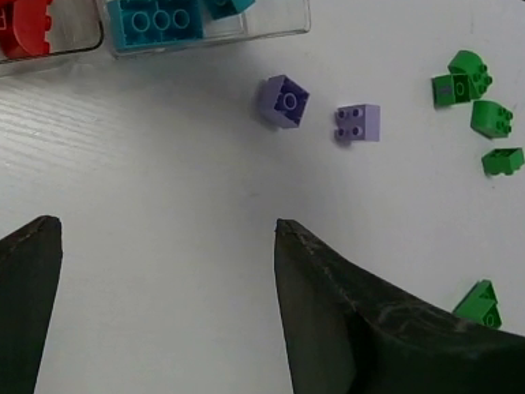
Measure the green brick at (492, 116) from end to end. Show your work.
Real size ≈ 4.0 cm
Endpoints: (489, 138), (494, 103)
Size in the image = √((494 - 489)² + (138 - 103)²) = 35 px
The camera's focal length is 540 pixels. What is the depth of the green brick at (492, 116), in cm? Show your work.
Depth = focal length · real size / size in the image = 540 · 4.0 / 35 = 61.7 cm
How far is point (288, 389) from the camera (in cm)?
45.2
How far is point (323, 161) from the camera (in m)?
0.478
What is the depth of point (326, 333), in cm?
9.2
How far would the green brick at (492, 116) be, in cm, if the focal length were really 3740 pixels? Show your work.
Depth = focal length · real size / size in the image = 3740 · 4.0 / 35 = 427.4 cm
